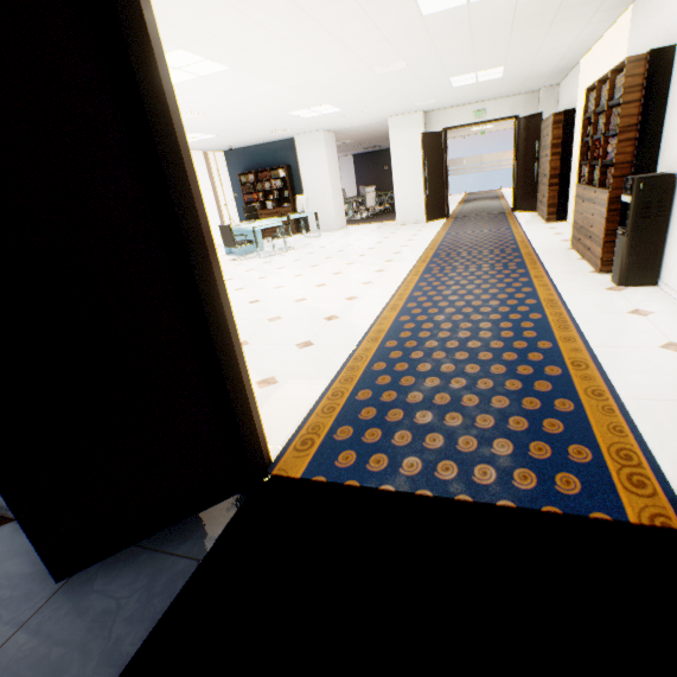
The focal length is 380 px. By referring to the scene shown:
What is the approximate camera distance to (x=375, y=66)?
19.2 feet

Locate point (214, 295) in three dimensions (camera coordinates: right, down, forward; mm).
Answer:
(-537, -181, 1668)

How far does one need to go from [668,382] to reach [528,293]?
2.05 m

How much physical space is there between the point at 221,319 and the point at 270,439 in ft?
3.25

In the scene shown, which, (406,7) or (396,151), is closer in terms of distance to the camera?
(406,7)

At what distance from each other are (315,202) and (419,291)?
886 centimetres

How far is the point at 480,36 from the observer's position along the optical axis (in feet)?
16.7

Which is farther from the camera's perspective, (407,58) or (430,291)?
(407,58)

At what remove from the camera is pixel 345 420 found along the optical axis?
8.00 feet

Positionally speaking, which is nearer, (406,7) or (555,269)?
(406,7)

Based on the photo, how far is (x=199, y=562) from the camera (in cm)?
164

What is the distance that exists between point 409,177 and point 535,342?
9.63 metres

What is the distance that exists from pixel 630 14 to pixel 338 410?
6256 mm

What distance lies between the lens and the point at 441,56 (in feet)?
18.9

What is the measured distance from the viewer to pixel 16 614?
5.11 ft

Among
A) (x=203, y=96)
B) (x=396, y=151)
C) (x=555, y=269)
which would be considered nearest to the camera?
(x=555, y=269)

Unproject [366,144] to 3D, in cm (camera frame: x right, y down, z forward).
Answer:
(135, -911, 1788)

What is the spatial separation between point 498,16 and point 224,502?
19.2ft

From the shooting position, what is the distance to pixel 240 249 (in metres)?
10.2

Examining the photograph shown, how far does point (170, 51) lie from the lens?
170 inches

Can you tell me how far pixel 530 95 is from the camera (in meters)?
9.91

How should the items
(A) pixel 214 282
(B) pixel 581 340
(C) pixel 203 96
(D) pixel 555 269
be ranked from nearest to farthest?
(A) pixel 214 282, (B) pixel 581 340, (D) pixel 555 269, (C) pixel 203 96

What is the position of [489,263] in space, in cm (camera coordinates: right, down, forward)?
(230, -113, 570)
